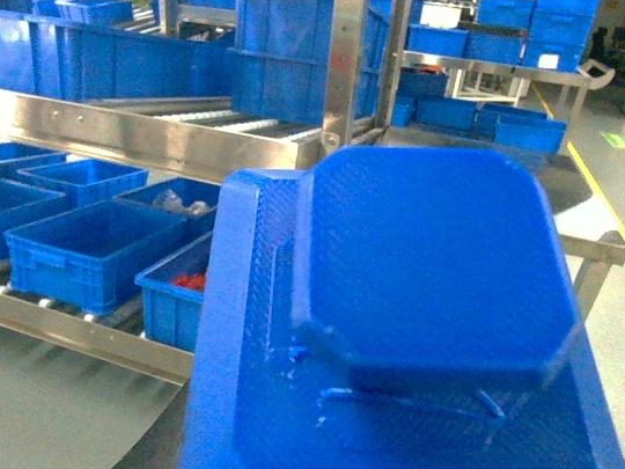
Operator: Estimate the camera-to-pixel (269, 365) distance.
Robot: Around 0.064 metres.
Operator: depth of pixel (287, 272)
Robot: Around 0.070 metres.
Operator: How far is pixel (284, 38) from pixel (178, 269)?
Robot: Around 0.666 metres.
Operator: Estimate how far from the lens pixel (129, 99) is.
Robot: Around 1.075 metres.
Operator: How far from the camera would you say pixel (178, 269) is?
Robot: Around 1.255 metres.
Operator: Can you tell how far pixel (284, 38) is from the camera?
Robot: Around 1.224 metres.
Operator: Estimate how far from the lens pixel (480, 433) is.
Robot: Around 0.061 metres.
